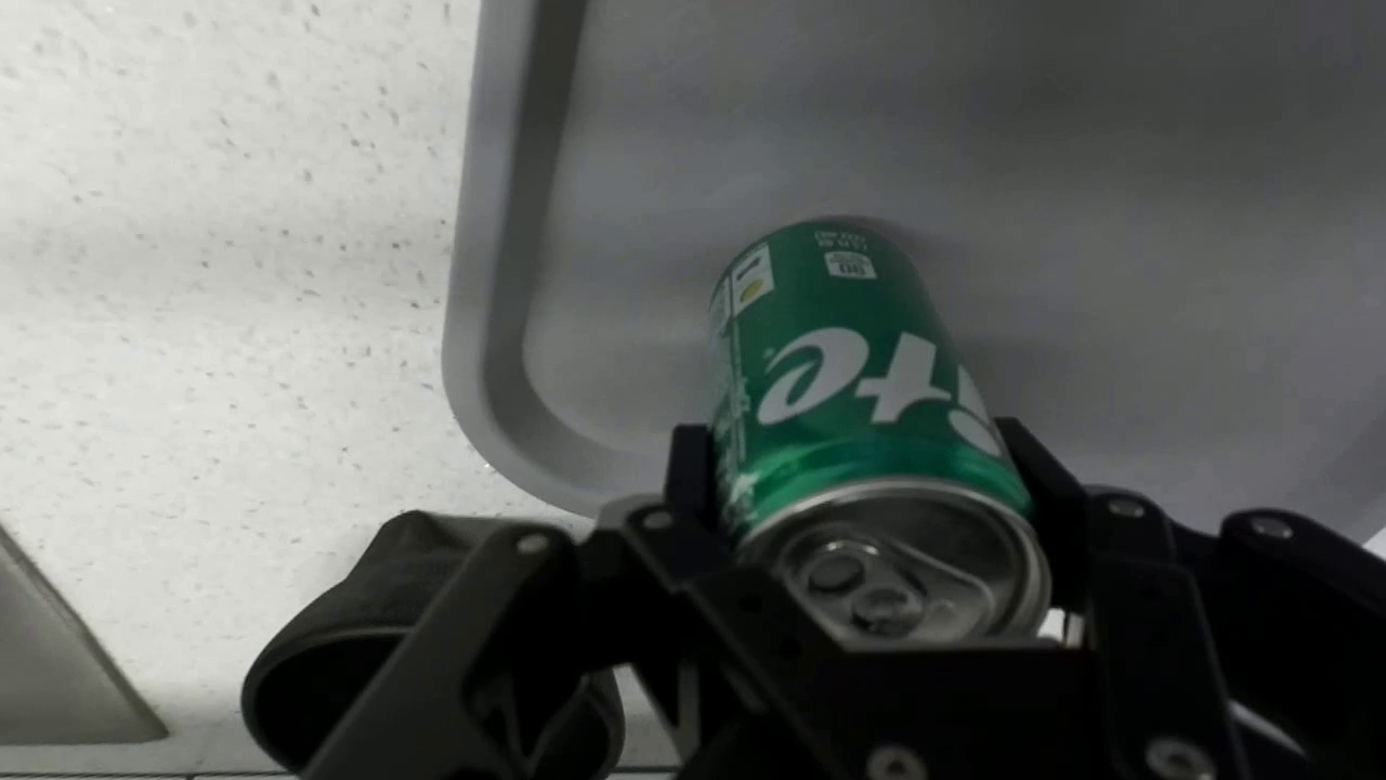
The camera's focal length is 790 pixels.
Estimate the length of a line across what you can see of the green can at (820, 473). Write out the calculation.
Actual size ≈ 5.5 cm
Endpoints: (721, 522), (979, 396)
Size in the image = sqrt((979 - 721)^2 + (522 - 396)^2) = 287 px
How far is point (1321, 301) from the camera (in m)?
0.224
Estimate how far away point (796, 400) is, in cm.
14.4
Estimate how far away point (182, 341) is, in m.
0.238
